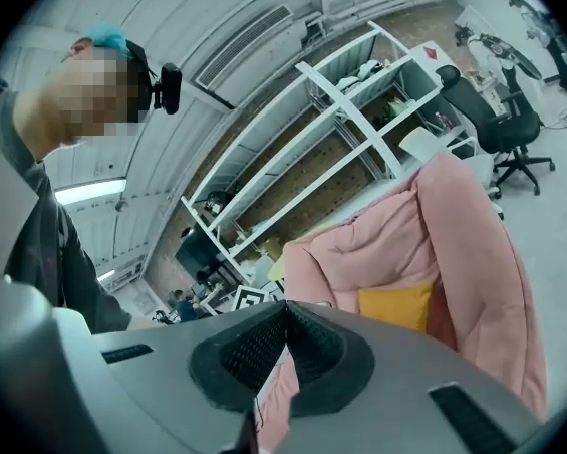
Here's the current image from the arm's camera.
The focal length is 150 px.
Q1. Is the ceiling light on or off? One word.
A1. on

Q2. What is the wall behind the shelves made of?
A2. brown brick

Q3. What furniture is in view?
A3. a padded seat, office chairs and shelves

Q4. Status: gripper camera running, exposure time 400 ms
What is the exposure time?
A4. 400 ms

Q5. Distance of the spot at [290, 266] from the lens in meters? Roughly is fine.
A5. 0.6 m

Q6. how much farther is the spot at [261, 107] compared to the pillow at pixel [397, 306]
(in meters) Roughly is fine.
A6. 1.5 m

